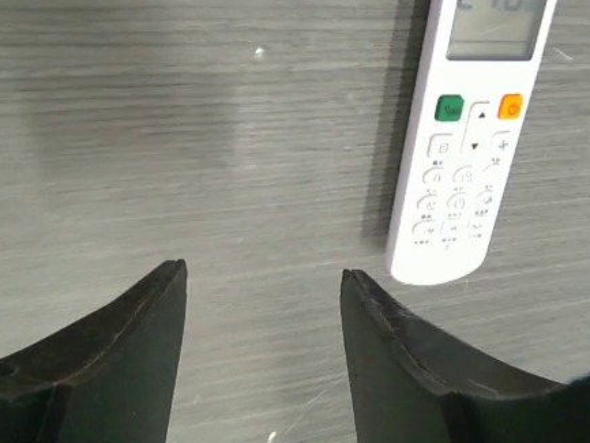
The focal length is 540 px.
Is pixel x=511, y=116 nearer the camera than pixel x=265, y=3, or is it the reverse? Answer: pixel x=265, y=3
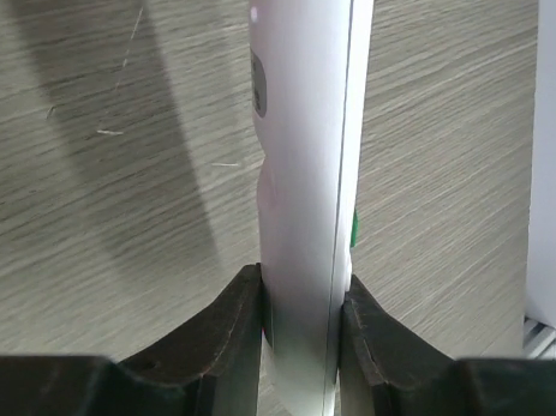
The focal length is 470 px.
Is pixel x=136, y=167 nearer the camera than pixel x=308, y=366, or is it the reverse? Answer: pixel x=308, y=366
